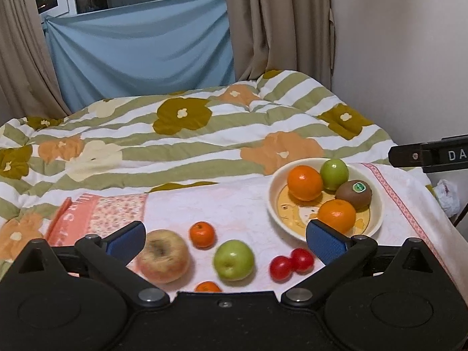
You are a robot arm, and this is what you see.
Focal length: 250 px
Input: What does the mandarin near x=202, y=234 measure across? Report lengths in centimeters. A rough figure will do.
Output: 4 centimeters
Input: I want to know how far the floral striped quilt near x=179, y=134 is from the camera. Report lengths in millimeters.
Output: 961 millimeters
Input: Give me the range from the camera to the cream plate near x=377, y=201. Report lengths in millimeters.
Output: 355 millimeters
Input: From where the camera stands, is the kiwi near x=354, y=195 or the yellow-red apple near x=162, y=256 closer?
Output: The yellow-red apple
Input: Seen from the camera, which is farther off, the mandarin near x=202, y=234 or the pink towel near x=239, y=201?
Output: The pink towel
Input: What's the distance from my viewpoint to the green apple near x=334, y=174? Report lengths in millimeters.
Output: 396 millimeters
